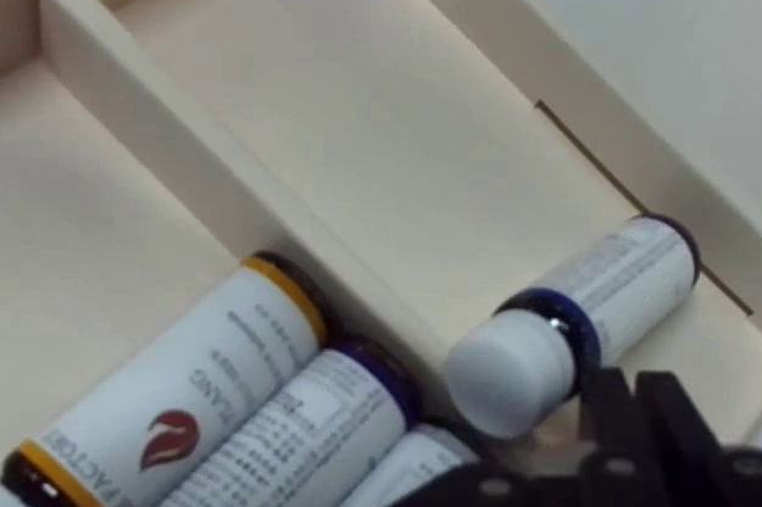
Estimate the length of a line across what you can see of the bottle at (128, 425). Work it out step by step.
True size ≈ 2.2 cm
Opposite edges: (95, 386), (177, 483)
Size in the image = √((177 − 95)² + (483 − 386)²) = 127 px
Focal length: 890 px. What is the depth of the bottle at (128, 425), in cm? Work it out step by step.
Depth = focal length × true size / size in the image = 890 × 2.2 / 127 = 15.4 cm
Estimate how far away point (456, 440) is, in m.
0.177
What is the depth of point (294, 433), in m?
0.166
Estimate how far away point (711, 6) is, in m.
0.279
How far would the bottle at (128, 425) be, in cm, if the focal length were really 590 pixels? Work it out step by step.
Depth = focal length × true size / size in the image = 590 × 2.2 / 127 = 10.2 cm
